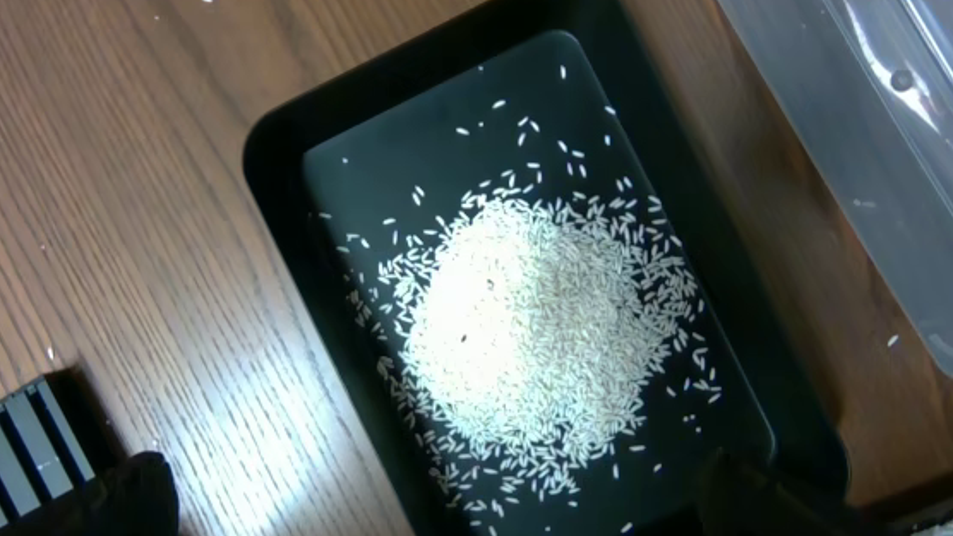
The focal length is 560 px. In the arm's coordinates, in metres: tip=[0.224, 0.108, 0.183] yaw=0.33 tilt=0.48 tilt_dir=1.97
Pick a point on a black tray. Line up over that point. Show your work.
Black tray: at (357, 142)
Going straight down, the gripper lands at: (443, 357)
Gap right in the image ≈ -0.045 m
Gap up in the image ≈ 0.110 m
Image right, in the arm's axes = (cos(yaw), sin(yaw)) = (cos(0.33), sin(0.33)) = (0.946, 0.324)
Image up, in the arm's axes = (-sin(yaw), cos(yaw)) = (-0.324, 0.946)
Move = gap right × image right + gap up × image up = -0.045 × (0.946, 0.324) + 0.110 × (-0.324, 0.946) = (-0.078, 0.089) m
Target = tip + move = (0.224, 0.108) + (-0.078, 0.089) = (0.146, 0.197) m
Distance to move = √((-0.078)² + 0.089²) = 0.118 m
Lined up already (within 0.02 m)? 0.118 ≥ 0.02, so no
